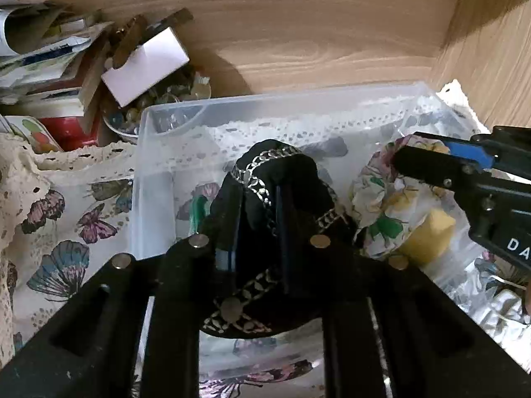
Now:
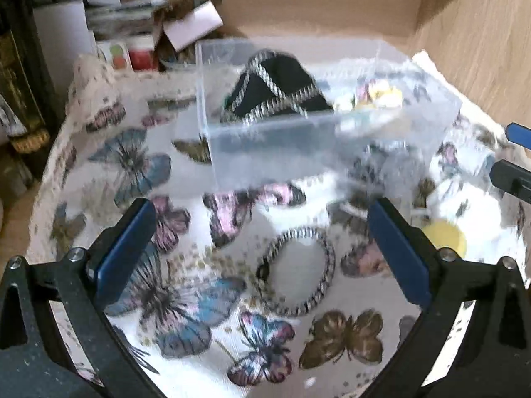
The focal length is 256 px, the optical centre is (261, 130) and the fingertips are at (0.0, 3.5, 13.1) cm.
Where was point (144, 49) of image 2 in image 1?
[71, 116]
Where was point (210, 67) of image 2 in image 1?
[174, 133]
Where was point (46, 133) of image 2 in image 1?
out of view
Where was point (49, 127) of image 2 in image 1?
out of view
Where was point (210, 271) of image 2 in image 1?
out of view
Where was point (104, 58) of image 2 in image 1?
[21, 134]
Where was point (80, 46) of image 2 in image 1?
out of view
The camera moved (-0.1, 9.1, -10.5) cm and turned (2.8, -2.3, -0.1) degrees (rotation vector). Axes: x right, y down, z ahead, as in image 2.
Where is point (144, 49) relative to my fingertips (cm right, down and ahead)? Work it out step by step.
In image 1: (71, 116)
Lens distortion: too large to triangulate
Depth ≈ 26.4 cm
Right of the camera ≈ -13.7 cm
Down from the camera ≈ -9.4 cm
From the fingertips = (right, down, depth) - fingertips = (-13.7, -9.4, 26.4) - (0.0, 3.5, 13.1) = (-13.7, -12.9, 13.3) cm
If I closed now, would that point be between the fingertips? no
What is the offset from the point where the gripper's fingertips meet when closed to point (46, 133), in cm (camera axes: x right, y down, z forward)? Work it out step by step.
In image 1: out of view, so can't triangulate
Depth ≈ 18.2 cm
Right of the camera ≈ -20.8 cm
Down from the camera ≈ 0.3 cm
From the fingertips = (right, down, depth) - fingertips = (-20.8, 0.3, 18.2) - (0.0, 3.5, 13.1) = (-20.8, -3.2, 5.1) cm
If I closed now, would that point be between the fingertips? no
